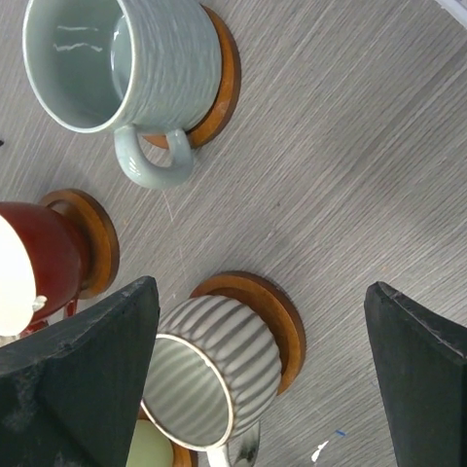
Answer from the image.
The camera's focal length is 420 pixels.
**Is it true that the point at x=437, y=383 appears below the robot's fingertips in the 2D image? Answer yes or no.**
Yes.

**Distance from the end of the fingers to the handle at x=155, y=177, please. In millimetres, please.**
About 147 millimetres.

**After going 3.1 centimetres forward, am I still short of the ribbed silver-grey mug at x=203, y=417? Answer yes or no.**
No.

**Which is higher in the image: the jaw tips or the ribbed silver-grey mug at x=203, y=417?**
The jaw tips.

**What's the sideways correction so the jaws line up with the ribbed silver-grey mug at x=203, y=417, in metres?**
0.046 metres to the left.

